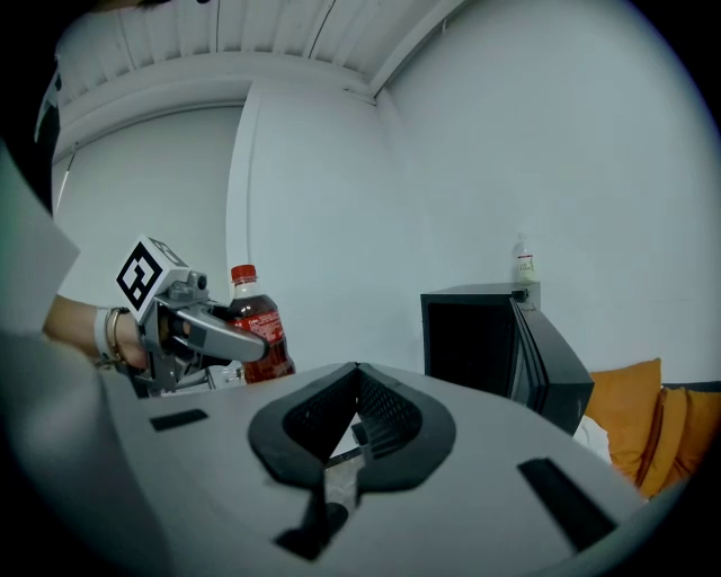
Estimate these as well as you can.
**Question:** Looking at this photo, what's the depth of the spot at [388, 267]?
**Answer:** 0.991m.

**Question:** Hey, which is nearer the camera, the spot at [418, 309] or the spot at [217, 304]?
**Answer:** The spot at [217, 304].

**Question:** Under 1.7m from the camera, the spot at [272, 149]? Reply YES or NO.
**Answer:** YES.

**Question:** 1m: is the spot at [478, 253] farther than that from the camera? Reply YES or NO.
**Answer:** NO.

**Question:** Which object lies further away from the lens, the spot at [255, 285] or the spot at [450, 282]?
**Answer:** The spot at [450, 282].

